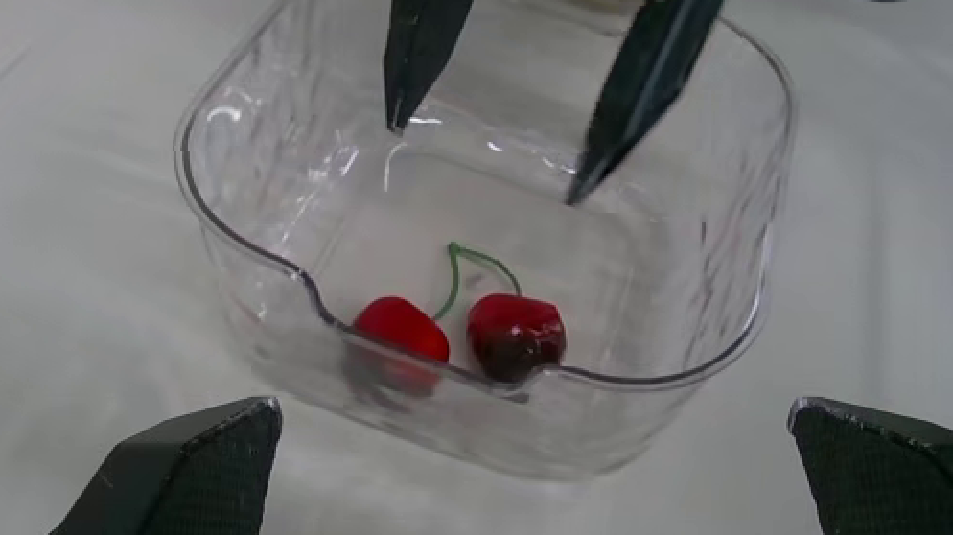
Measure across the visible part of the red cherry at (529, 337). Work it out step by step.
Real size ≈ 3.0 cm
Opposite edges: (468, 337), (564, 337)
Apparent size = 564 − 468 = 96 px
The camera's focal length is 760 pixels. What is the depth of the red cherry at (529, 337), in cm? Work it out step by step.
Distance = focal length × real size / apparent size = 760 × 3.0 / 96 = 23.8 cm
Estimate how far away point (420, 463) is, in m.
0.226
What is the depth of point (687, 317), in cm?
27.0
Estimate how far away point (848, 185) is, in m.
0.322
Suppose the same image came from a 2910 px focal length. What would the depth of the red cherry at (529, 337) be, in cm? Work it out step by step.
Distance = focal length × real size / apparent size = 2910 × 3.0 / 96 = 90.9 cm
